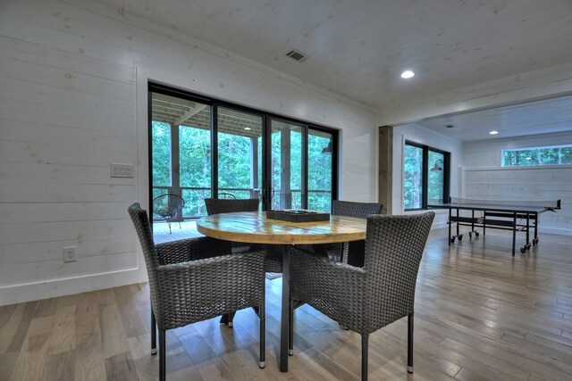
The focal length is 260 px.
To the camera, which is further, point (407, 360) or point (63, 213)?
point (63, 213)

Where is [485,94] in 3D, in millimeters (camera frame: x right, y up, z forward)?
(2882, 1393, 3768)

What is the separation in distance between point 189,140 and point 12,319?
7.57ft

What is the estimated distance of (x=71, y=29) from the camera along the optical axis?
2.21 meters

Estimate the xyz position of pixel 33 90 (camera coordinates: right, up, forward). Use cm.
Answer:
(-201, 80, 208)

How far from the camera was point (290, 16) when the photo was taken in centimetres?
242

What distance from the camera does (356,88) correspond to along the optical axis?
4191 mm

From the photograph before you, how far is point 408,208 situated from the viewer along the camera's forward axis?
19.7 ft

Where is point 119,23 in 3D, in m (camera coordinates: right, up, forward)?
(-1.55, 1.55, 2.42)

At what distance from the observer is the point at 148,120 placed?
8.76 ft

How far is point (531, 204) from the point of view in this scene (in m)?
5.40

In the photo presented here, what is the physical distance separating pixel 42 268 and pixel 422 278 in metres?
3.52

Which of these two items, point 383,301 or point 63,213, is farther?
point 63,213

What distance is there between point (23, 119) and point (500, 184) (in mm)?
9245

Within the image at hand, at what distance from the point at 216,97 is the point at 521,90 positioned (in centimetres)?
397

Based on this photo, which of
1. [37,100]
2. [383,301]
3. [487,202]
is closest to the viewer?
[383,301]

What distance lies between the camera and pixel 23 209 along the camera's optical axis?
6.75ft

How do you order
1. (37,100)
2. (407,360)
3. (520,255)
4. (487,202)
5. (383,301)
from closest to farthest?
(383,301), (407,360), (37,100), (520,255), (487,202)

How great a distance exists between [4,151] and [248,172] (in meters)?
2.29

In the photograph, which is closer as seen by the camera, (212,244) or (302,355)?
(302,355)

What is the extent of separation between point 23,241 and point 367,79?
4.25 metres

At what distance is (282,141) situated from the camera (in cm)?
392

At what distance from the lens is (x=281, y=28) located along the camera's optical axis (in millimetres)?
2631
